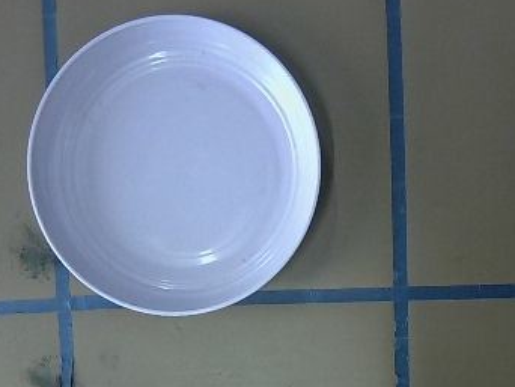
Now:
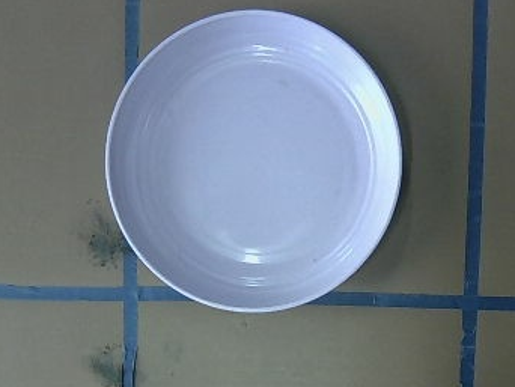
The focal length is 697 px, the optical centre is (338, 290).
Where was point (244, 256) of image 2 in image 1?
[173, 260]
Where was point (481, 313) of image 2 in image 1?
[411, 304]
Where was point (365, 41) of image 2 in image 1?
[280, 40]
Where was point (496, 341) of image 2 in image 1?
[428, 330]
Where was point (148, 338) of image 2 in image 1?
[84, 347]
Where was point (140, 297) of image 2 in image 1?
[73, 307]
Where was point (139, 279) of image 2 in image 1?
[71, 289]
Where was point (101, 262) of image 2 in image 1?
[33, 275]
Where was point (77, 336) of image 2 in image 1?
[13, 350]
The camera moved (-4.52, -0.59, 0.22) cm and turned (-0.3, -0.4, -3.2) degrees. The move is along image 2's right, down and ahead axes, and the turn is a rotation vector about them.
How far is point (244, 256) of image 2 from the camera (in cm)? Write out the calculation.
Same point in image 1: (173, 260)
Lens distortion: small
Without the rotation = (173, 260) rotated by (0.3, 0.4, 3.2) degrees = (180, 247)
Disparity in x = 180 - 244 = -64 px
Pixels from centre = 180 - 338 = -158 px
Depth = (focal length * move right - pixels from centre * move ahead) / disparity = (697 * (-4.52) - (-158) * 0.22) / (-64) = (-3150.44 - (-34.76)) / (-64) = -3115.68 / (-64) = 48.7 cm
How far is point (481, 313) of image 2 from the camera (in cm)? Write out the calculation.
Same point in image 1: (411, 304)
Lens distortion: small
Without the rotation = (411, 304) rotated by (0.3, 0.4, 3.2) degrees = (415, 305)
Disparity in x = 415 - 481 = -66 px
Pixels from centre = 415 - 338 = 77 px
Depth = (focal length * move right - pixels from centre * move ahead) / disparity = (697 * (-4.52) - 77 * 0.22) / (-66) = (-3150.44 - 16.94) / (-66) = -3167.38 / (-66) = 48.0 cm
